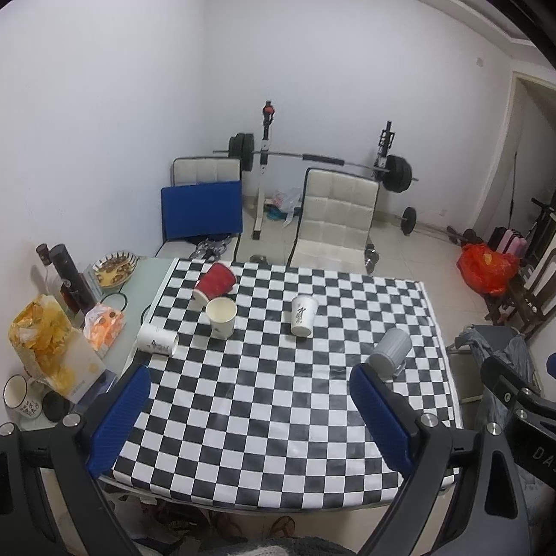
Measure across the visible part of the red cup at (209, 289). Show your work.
Physical size ~ 12.5 cm
Opposite edges: (199, 302), (229, 268)
Size in pixels = sqrt((229 - 199)**2 + (302 - 268)**2) = 45 px
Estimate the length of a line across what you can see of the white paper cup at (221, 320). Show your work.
Physical size ~ 10.4 cm
Opposite edges: (221, 297), (221, 338)
Size in pixels = 338 - 297 = 41 px
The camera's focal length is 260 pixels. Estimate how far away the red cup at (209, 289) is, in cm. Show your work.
Depth = focal length * physical size / size in pixels = 260 * 12.5 / 45 = 72.2 cm
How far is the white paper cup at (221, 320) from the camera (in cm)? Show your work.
Depth = focal length * physical size / size in pixels = 260 * 10.4 / 41 = 66.0 cm
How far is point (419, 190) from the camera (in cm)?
213.9
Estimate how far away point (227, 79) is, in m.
1.669
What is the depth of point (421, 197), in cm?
219.9
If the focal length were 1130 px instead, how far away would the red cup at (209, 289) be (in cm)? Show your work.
Depth = focal length * physical size / size in pixels = 1130 * 12.5 / 45 = 313.9 cm
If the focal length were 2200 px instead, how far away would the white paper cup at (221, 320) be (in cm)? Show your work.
Depth = focal length * physical size / size in pixels = 2200 * 10.4 / 41 = 558.0 cm
